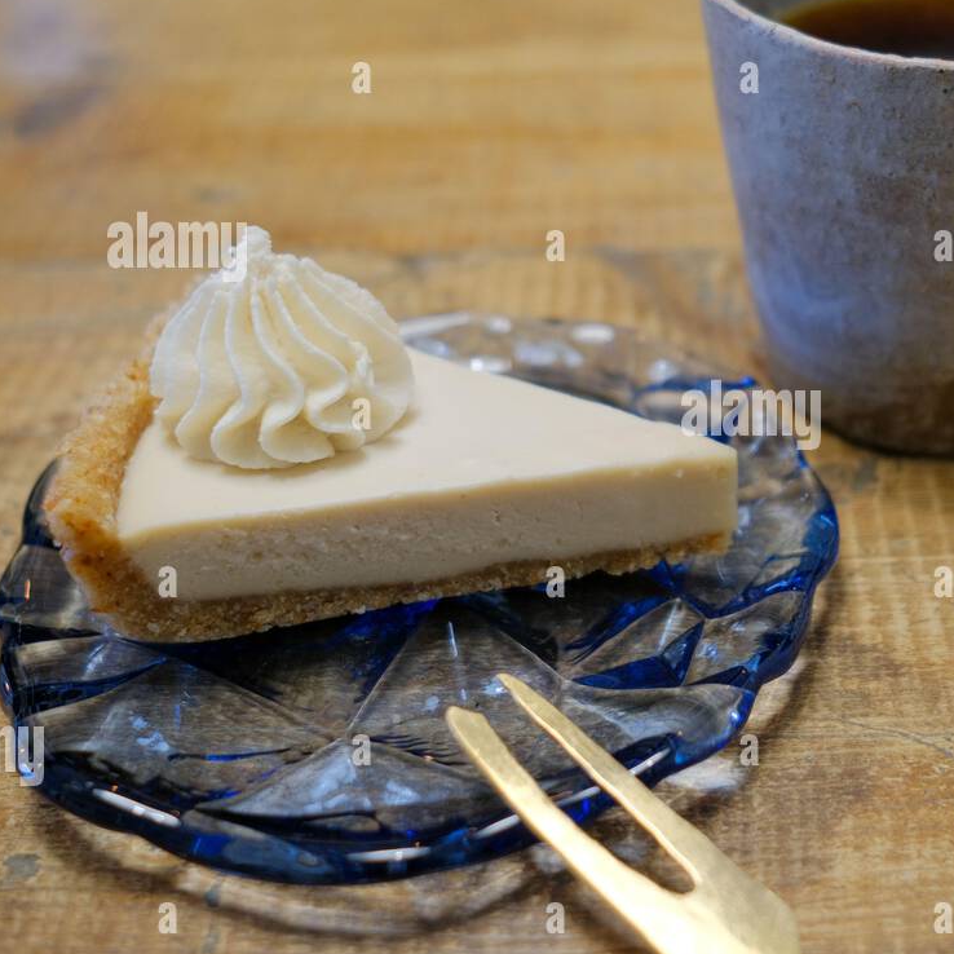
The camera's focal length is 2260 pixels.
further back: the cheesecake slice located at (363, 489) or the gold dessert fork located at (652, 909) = cheesecake slice
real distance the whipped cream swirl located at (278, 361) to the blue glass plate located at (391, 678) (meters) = 0.057
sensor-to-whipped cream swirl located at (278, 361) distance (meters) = 0.378
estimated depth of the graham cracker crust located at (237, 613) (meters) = 0.376
